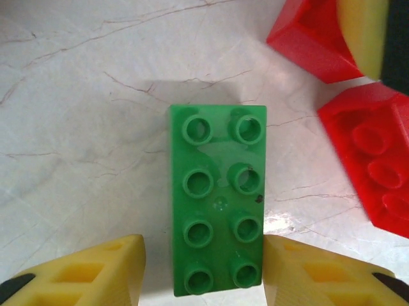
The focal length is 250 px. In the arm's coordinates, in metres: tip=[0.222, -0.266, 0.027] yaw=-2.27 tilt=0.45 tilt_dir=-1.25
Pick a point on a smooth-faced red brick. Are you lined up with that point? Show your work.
Smooth-faced red brick: at (307, 38)
Spot straight below the gripper: (202, 248)
Gap right in the image ≈ 0.032 m
Gap up in the image ≈ 0.074 m
Image right, in the arm's axes = (cos(yaw), sin(yaw)) = (cos(-2.27), sin(-2.27)) = (-0.644, -0.765)
Image up, in the arm's axes = (-sin(yaw), cos(yaw)) = (0.765, -0.644)
Move = gap right × image right + gap up × image up = 0.032 × (-0.644, -0.765) + 0.074 × (0.765, -0.644) = (0.036, -0.072) m
New position = tip + move = (0.222, -0.266) + (0.036, -0.072) = (0.258, -0.338) m
Distance to move = √(0.036² + (-0.072)²) = 0.080 m
Lined up (within 0.02 m)? 0.080 ≥ 0.02, so no
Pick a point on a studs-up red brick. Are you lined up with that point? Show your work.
Studs-up red brick: at (374, 169)
Spot straight below the gripper: (202, 248)
Gap right in the image ≈ 0.065 m
Gap up in the image ≈ 0.028 m
Image right, in the arm's axes = (cos(yaw), sin(yaw)) = (cos(-2.27), sin(-2.27)) = (-0.644, -0.765)
Image up, in the arm's axes = (-sin(yaw), cos(yaw)) = (0.765, -0.644)
Move = gap right × image right + gap up × image up = 0.065 × (-0.644, -0.765) + 0.028 × (0.765, -0.644) = (-0.020, -0.068) m
New position = tip + move = (0.222, -0.266) + (-0.020, -0.068) = (0.202, -0.334) m
Distance to move = √((-0.020)² + (-0.068)²) = 0.071 m
Lined up (within 0.02 m)? 0.071 ≥ 0.02, so no
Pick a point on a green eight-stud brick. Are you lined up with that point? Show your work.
Green eight-stud brick: at (217, 201)
Spot straight below the gripper: (202, 248)
Gap right in the image ≈ 0.002 m
Gap up in the image ≈ 0.021 m
Image right, in the arm's axes = (cos(yaw), sin(yaw)) = (cos(-2.27), sin(-2.27)) = (-0.644, -0.765)
Image up, in the arm's axes = (-sin(yaw), cos(yaw)) = (0.765, -0.644)
Move = gap right × image right + gap up × image up = 0.002 × (-0.644, -0.765) + 0.021 × (0.765, -0.644) = (0.015, -0.015) m
New position = tip + move = (0.222, -0.266) + (0.015, -0.015) = (0.237, -0.281) m
Distance to move = √(0.015² + (-0.015)²) = 0.021 m
Lined up (within 0.02 m)? 0.021 ≥ 0.02, so no
